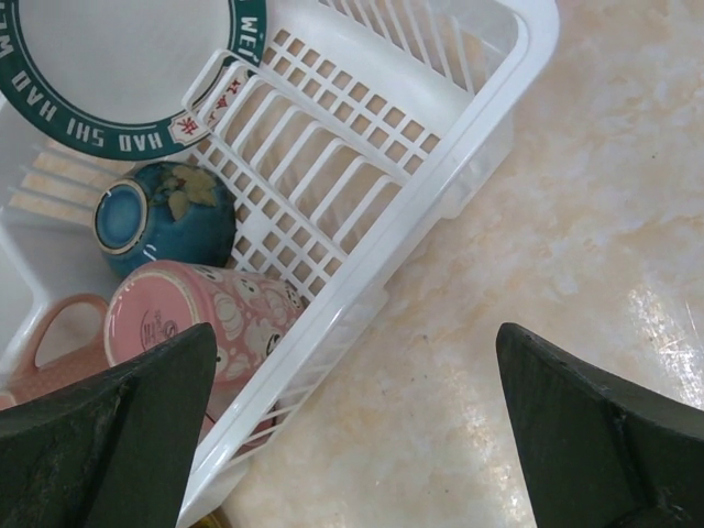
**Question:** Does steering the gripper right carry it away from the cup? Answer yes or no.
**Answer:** yes

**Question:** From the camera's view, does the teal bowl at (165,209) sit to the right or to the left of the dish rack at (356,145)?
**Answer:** left

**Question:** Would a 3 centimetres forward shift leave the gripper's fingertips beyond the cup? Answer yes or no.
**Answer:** no

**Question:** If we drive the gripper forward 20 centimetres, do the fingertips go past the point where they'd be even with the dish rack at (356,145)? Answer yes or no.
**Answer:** no

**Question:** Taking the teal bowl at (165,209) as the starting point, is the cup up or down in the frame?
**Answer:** down

